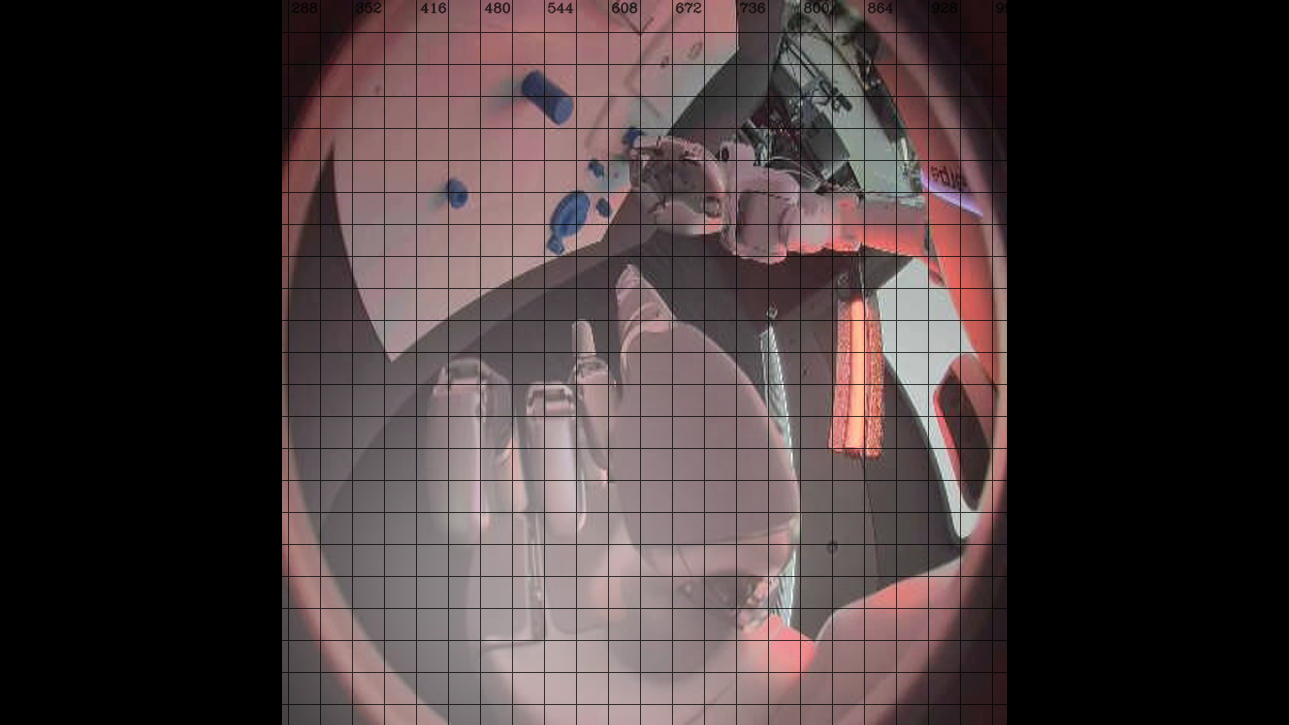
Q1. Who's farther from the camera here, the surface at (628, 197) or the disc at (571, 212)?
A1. the surface at (628, 197)

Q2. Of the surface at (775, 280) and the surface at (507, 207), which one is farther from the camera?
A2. the surface at (775, 280)

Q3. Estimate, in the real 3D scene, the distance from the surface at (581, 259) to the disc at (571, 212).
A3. roughly 19.4 centimeters

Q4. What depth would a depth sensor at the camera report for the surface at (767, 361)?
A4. roughly 205.2 centimeters

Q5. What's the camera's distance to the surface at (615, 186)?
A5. roughly 28.3 centimeters

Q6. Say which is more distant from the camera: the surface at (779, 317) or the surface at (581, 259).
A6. the surface at (779, 317)

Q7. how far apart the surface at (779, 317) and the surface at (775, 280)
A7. roughly 39.4 centimeters

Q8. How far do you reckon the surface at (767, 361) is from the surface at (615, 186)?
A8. roughly 232.8 centimeters

